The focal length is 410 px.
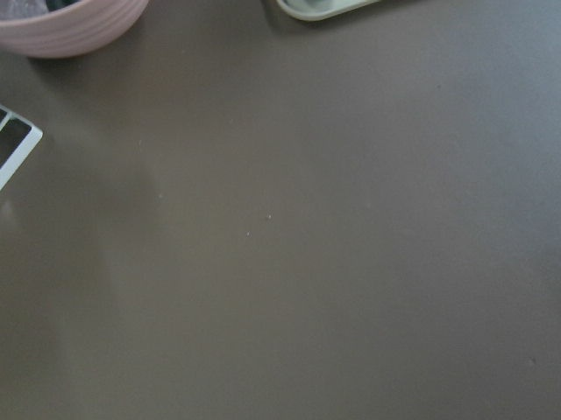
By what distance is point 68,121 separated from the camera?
1.141 feet

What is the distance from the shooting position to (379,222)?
1.097 ft

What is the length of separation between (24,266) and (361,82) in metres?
0.319

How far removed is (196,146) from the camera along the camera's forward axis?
1.133 ft

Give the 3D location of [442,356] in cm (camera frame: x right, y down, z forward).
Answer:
(12.3, 11.0, 31.1)

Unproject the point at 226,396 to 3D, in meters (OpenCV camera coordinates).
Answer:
(-0.040, 0.136, 0.301)

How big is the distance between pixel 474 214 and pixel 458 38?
0.168 m

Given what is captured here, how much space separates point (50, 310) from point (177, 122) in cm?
18.0

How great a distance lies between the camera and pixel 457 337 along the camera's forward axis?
31.5cm

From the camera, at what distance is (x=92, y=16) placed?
11.16 inches

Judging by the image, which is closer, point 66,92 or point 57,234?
point 57,234

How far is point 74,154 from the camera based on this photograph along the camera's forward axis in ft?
1.118

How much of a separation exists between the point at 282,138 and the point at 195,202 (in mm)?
91

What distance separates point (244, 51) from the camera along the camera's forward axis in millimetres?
368

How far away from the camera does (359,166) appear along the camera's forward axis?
345 millimetres

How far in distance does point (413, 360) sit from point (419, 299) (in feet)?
0.150

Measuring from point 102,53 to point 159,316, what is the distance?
237 mm

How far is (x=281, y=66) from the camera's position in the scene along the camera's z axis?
365 millimetres

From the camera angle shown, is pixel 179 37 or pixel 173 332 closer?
pixel 173 332

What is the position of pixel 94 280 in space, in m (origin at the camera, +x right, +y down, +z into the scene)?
(-0.145, 0.053, 0.318)
